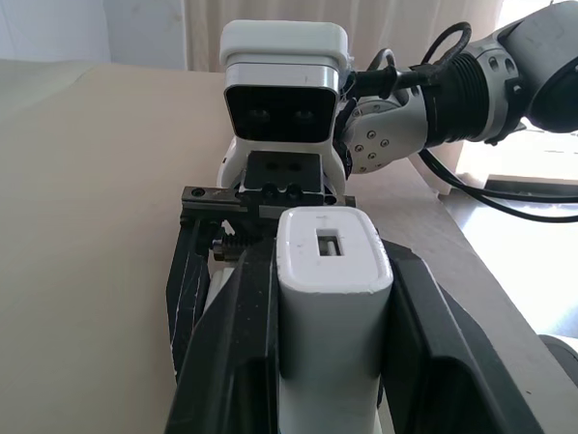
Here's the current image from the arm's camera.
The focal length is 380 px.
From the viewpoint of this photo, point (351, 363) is 8 cm away.
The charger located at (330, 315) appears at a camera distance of 7 cm.
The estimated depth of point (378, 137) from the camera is 26 cm.
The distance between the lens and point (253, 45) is 13 cm.
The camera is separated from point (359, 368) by 8 cm.
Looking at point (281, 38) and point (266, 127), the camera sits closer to point (281, 38).
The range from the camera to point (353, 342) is 7 cm.
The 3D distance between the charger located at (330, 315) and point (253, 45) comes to 10 cm.
